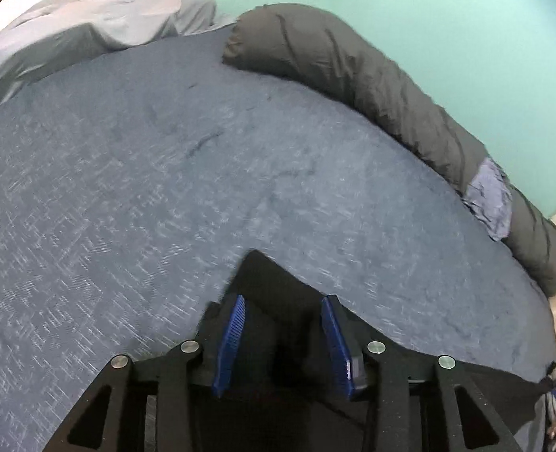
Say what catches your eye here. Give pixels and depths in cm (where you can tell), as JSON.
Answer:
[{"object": "black garment", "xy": [269, 286]}, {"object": "blue-grey bedspread", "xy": [162, 187], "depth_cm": 23.5}, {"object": "rolled dark grey duvet", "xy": [380, 83], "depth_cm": 53.9}]

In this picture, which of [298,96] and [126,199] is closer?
[126,199]

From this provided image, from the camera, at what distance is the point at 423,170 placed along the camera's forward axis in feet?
1.895

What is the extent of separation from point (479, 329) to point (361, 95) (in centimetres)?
61.6

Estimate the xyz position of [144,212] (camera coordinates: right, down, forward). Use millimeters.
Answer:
(-128, -14, 209)

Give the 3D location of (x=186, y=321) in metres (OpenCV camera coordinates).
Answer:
(-0.072, 0.074, 0.170)

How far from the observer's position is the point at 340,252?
283 mm

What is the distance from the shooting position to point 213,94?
1.310 ft

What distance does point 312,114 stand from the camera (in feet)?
1.624

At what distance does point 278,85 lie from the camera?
1.746 ft

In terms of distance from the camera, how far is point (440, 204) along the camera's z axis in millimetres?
517

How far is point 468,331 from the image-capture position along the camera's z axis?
0.294 meters

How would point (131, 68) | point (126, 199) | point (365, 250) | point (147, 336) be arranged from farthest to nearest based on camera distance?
point (131, 68)
point (365, 250)
point (126, 199)
point (147, 336)

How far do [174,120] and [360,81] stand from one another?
1.579 feet

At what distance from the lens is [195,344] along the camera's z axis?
77mm

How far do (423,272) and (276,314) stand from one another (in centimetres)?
27.4

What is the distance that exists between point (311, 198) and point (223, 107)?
8.89 inches

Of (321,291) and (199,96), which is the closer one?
(321,291)
